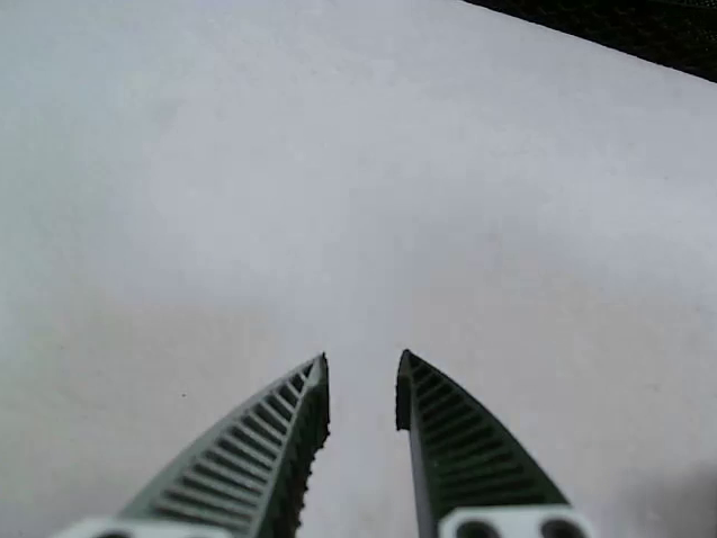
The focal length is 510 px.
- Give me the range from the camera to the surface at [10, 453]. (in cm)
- Approx. 18.5 centimeters
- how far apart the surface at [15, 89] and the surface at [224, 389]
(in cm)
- Approx. 19.6 centimeters
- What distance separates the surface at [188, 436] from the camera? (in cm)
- Approx. 19.3 centimeters
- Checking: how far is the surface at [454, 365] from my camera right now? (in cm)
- Approx. 21.7 centimeters
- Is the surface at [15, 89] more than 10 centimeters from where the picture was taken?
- Yes
